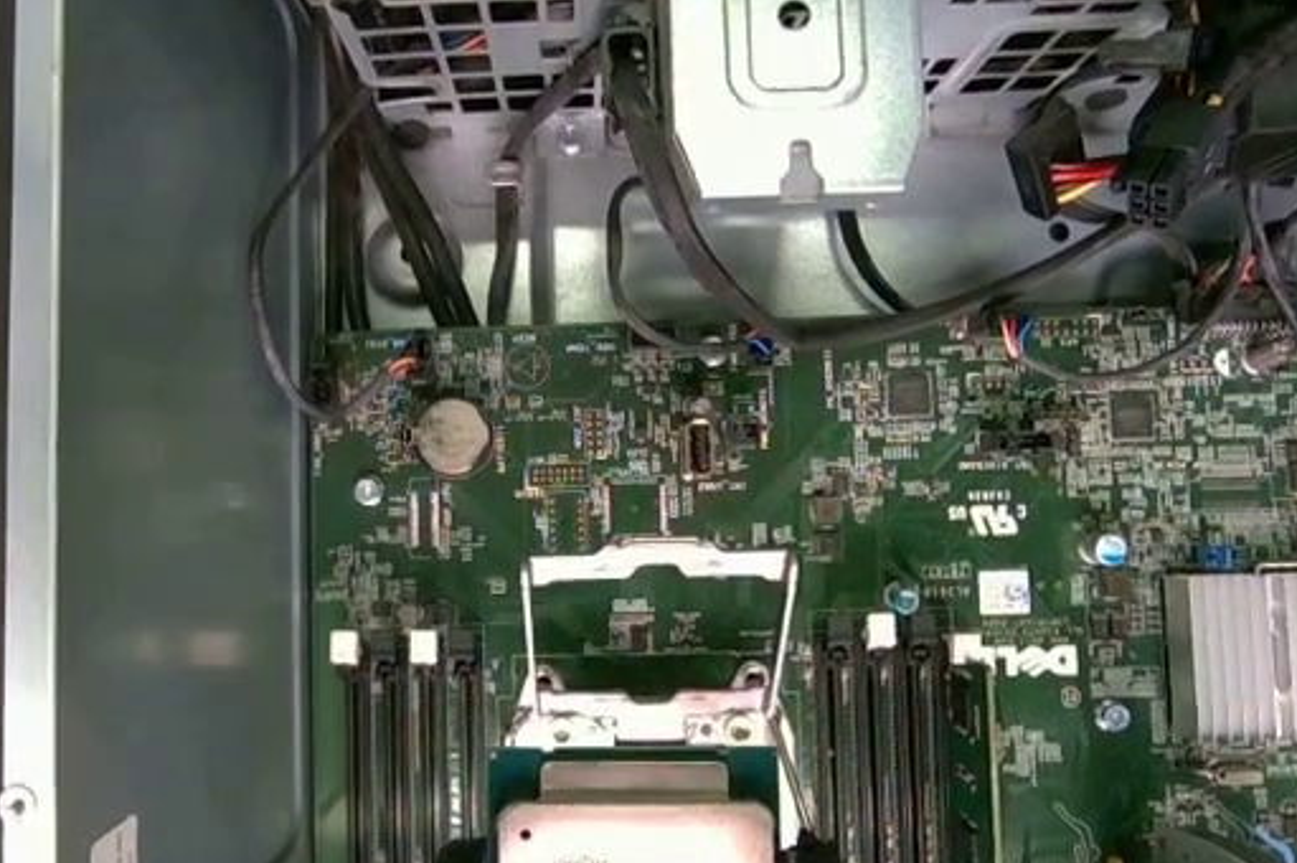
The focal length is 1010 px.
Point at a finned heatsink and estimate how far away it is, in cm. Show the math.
Location: (1255, 691)
Endpoints: (1254, 574), (1260, 744)
Span in the image = √((1260 - 1254)² + (744 - 574)²) = 170 px
Physical span ≈ 4.2 cm
Distance from the camera = focal length · physical span / span in the image = 1010 · 4.2 / 170 = 25.0 cm
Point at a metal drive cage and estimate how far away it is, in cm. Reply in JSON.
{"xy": [788, 16], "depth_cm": 19.4}
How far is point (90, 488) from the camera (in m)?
0.16
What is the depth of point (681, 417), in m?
0.27
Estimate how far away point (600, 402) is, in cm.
27.2
